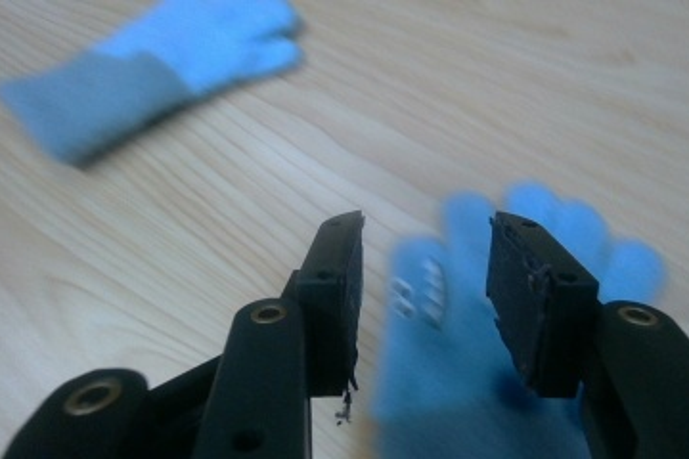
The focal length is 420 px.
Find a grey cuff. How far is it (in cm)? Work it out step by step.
Position in the image: (83, 104)
Edges: (29, 132), (154, 58)
Size in pixels = sqrt((154 - 29)^2 + (132 - 58)^2) = 145 px
Physical size: about 5.8 cm
Depth = focal length * physical size / size in pixels = 420 * 5.8 / 145 = 16.8 cm
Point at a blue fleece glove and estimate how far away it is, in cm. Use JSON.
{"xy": [456, 406], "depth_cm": 11.8}
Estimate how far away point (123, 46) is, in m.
0.20
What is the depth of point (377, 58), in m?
0.20
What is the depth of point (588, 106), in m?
0.18
